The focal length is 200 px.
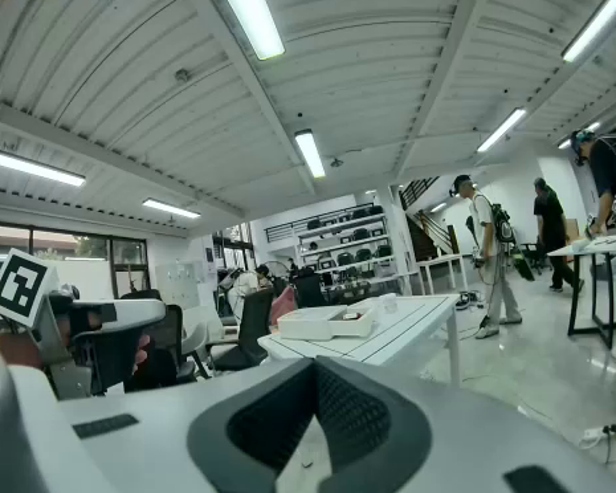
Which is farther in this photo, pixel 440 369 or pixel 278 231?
pixel 278 231

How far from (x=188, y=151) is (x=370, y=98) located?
2.398 m

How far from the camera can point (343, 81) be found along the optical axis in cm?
178.1

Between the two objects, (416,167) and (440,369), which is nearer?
(440,369)

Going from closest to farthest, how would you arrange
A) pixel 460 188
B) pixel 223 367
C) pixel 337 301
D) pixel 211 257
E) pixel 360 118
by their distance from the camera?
pixel 223 367
pixel 460 188
pixel 360 118
pixel 337 301
pixel 211 257

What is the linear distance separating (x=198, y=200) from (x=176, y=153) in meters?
1.185

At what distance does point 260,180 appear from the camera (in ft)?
11.979

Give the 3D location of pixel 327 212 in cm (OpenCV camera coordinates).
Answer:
(49.3, -84.9, 495.1)

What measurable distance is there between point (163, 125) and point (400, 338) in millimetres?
2773

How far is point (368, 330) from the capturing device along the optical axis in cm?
63.5

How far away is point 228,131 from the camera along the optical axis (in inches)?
87.06

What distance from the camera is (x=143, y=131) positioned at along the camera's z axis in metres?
1.733

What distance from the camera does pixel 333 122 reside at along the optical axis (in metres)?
2.438

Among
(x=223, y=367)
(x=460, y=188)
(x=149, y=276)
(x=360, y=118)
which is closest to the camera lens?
(x=223, y=367)

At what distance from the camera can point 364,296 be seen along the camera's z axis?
3.381m

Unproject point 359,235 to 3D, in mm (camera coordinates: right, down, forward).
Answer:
(1024, -230, 3893)

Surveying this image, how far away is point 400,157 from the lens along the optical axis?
3483mm

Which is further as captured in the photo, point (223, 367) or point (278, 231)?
point (278, 231)

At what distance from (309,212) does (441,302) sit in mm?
4438

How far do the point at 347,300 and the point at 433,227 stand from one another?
3.498m

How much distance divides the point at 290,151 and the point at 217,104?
1121 millimetres

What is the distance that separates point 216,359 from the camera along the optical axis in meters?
1.462

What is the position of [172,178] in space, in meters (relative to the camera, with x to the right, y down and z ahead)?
(-2.158, -1.111, 2.803)
